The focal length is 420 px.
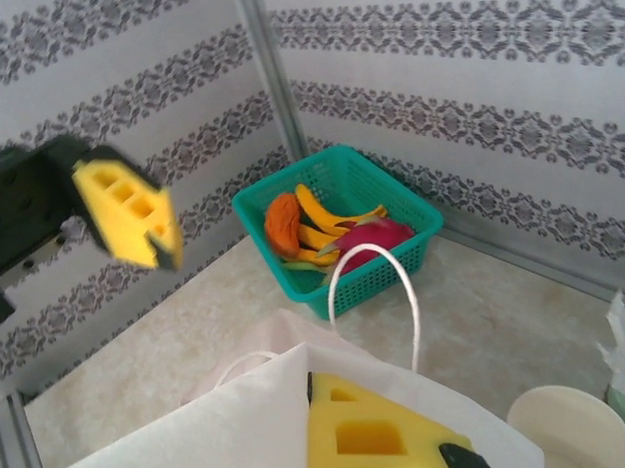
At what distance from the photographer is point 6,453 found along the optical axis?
64.3cm

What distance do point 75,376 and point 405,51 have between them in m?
0.773

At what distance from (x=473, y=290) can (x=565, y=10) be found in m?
0.383

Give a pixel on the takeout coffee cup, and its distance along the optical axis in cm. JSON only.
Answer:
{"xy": [567, 436], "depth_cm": 38.3}

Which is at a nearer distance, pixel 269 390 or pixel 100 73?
pixel 269 390

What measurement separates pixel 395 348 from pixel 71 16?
2.249 feet

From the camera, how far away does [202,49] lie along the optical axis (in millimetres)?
767

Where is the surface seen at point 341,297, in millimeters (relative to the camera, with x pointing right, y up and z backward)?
(44, -96, -639)

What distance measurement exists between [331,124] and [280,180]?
0.510 ft

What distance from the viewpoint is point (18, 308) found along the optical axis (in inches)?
27.58

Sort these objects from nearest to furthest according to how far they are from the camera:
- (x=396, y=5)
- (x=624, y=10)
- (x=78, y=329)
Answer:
1. (x=624, y=10)
2. (x=396, y=5)
3. (x=78, y=329)

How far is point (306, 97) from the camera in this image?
868 mm

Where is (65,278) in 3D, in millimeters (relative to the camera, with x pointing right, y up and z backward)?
(-443, -81, -742)

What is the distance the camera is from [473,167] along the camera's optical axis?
667mm

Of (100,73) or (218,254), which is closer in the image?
(100,73)

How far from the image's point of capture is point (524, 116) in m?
0.556

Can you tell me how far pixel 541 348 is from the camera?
1.816 feet

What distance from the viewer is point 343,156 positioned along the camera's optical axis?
86.8 centimetres
